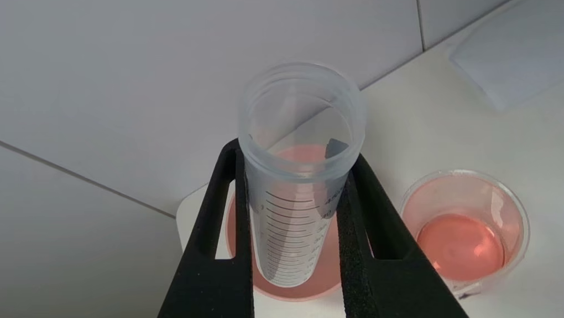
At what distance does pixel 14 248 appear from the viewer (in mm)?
436

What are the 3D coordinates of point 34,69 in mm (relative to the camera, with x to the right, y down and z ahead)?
(-197, -71, 269)

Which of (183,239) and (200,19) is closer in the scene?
(200,19)

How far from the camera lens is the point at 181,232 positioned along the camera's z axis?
47.5cm

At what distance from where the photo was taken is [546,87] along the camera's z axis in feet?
1.203

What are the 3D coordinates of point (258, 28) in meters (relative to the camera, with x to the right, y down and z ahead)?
(-0.022, -0.119, 0.325)

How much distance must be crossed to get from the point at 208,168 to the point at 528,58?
1.232 ft

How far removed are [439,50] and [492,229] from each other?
8.40 inches

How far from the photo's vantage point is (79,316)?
2.352ft

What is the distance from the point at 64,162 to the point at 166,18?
190mm

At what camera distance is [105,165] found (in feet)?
1.253

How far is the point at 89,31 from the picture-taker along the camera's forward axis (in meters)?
0.266

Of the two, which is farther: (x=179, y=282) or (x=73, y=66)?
(x=73, y=66)

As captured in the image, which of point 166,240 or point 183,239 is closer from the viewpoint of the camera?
point 183,239

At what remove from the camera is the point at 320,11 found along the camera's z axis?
338 mm

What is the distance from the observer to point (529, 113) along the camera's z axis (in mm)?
364

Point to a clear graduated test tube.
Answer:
[295,214]

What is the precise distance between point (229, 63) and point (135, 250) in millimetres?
380
